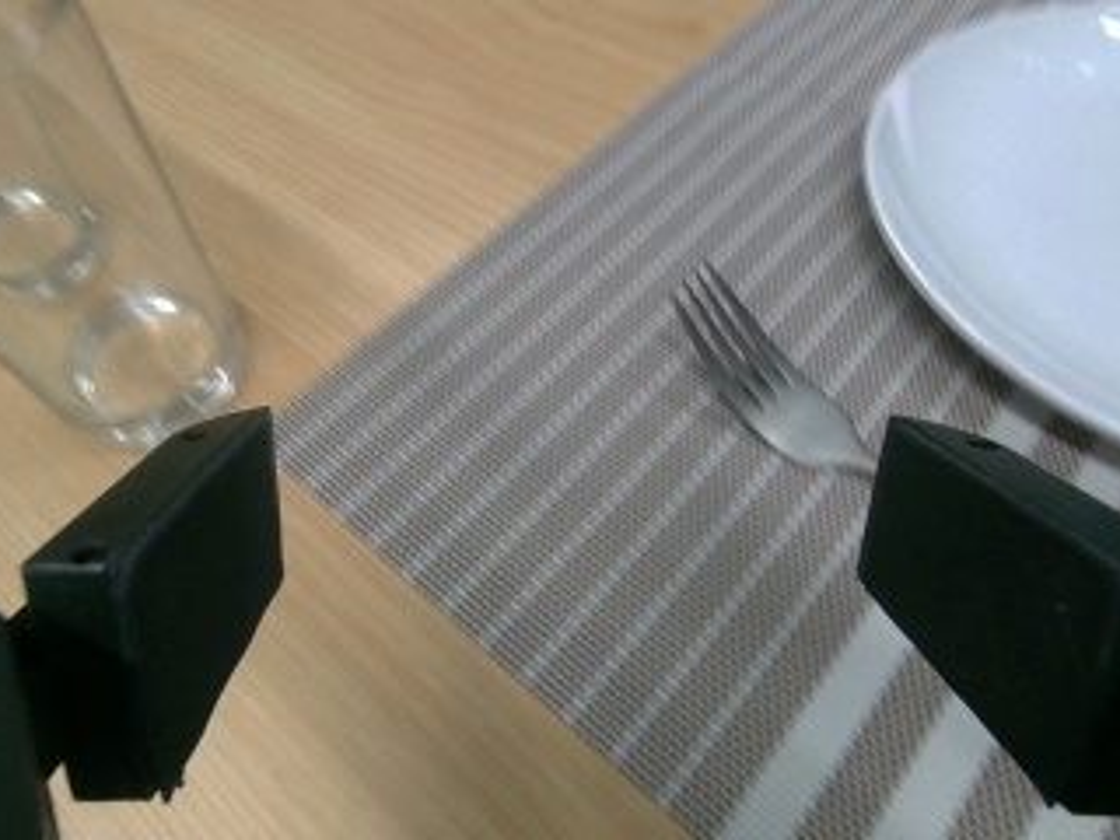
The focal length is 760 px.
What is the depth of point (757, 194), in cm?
25.3
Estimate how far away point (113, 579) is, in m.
0.06
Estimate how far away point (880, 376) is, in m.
0.21
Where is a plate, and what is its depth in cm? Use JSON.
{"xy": [1086, 194], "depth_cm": 24.1}
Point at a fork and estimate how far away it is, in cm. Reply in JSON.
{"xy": [761, 376], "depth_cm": 21.1}
